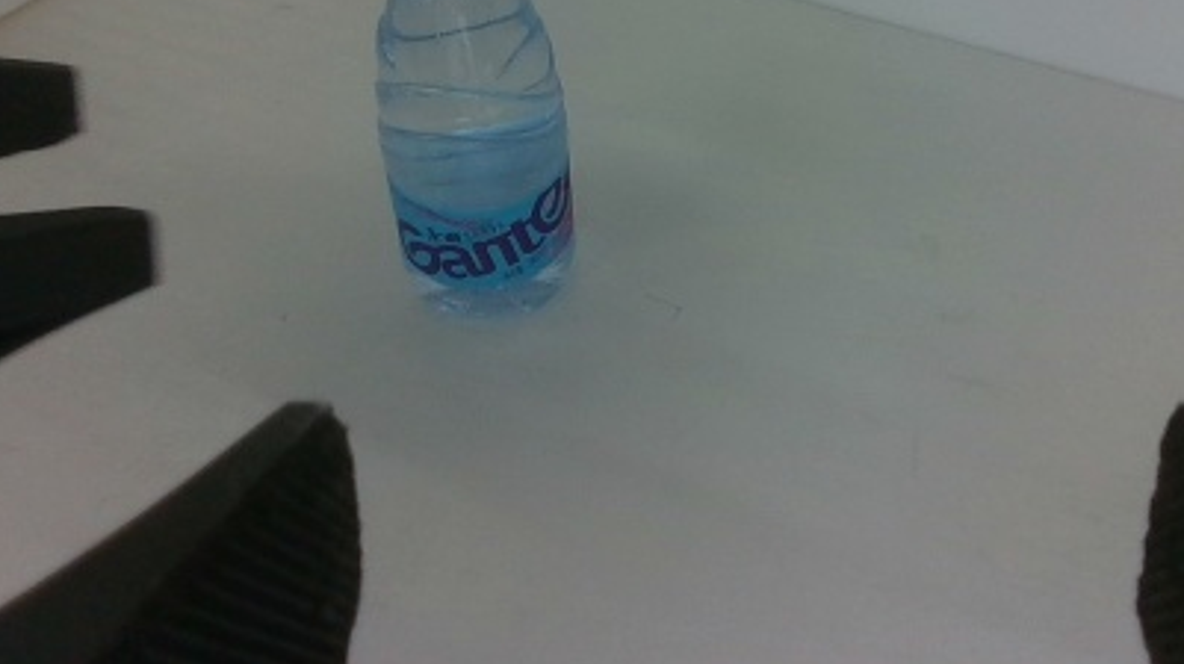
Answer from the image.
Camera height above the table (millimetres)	378
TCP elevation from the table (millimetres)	278
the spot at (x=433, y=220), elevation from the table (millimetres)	56
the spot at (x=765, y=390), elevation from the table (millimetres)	0
